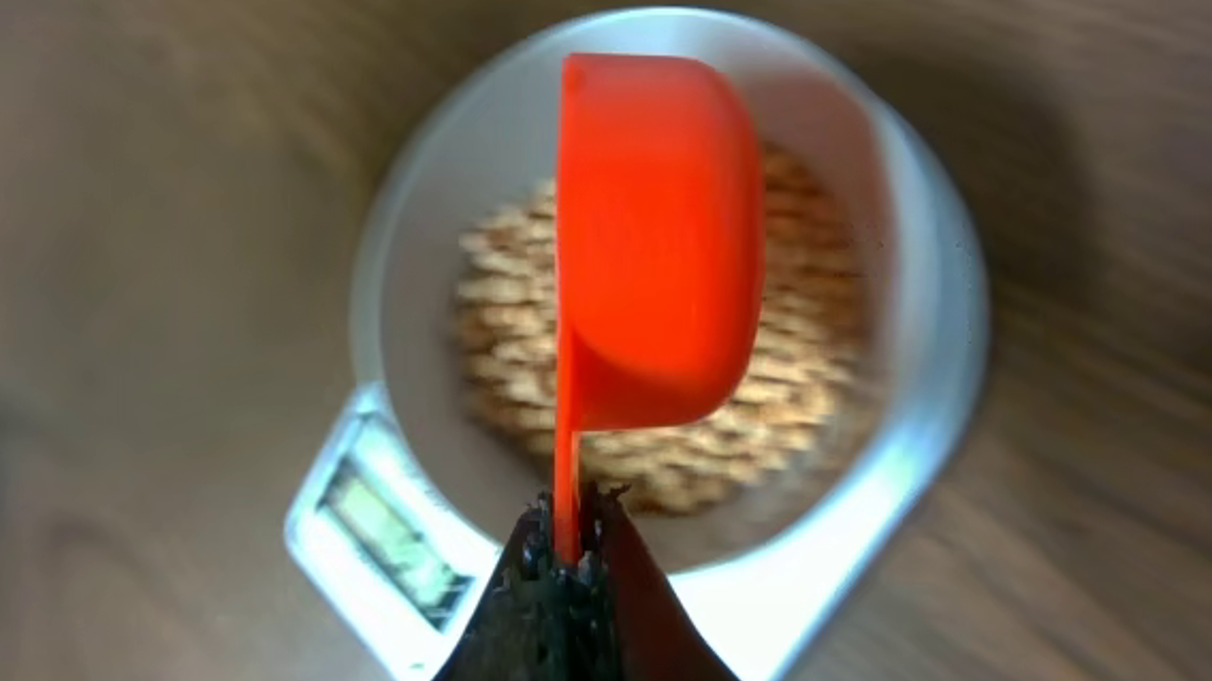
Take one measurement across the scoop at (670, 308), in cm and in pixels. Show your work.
True span ≈ 2.9 cm
Edge pixels: (557, 308), (757, 309)
Span in pixels = √((757 − 557)² + (309 − 308)²) = 200 px
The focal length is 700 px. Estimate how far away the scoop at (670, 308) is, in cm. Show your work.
Distance = focal length × true span ÷ span in pixels = 700 × 2.9 ÷ 200 = 10.2 cm
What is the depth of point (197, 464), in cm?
29.7
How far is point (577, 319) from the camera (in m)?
0.093
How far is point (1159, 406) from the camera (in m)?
0.167
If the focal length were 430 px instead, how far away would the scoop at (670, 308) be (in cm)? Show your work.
Distance = focal length × true span ÷ span in pixels = 430 × 2.9 ÷ 200 = 6.2 cm
